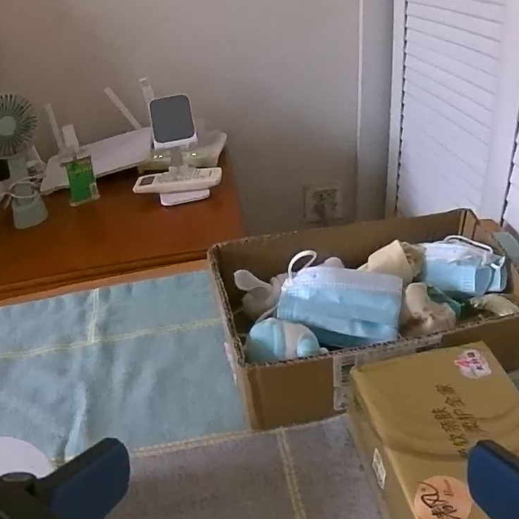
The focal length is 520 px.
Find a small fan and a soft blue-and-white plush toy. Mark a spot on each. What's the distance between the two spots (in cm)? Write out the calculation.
Small fan: at (6, 119), depth ≈ 64.4 cm
Soft blue-and-white plush toy: at (275, 341), depth ≈ 32.7 cm
Difference in the image plane ≈ 51.8 cm
Depth difference = 64.4 − 32.7 = 31.7 cm
Total distance = √(difference in the image plane² + depth difference²) = √(51.8² + 31.7²) = 60.7 cm
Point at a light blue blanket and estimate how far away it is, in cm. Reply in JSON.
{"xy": [130, 360], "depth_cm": 41.4}
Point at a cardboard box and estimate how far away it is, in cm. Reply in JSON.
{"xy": [294, 392], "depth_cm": 33.3}
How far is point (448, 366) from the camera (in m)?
0.311
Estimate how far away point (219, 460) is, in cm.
33.7
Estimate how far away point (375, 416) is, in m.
0.289
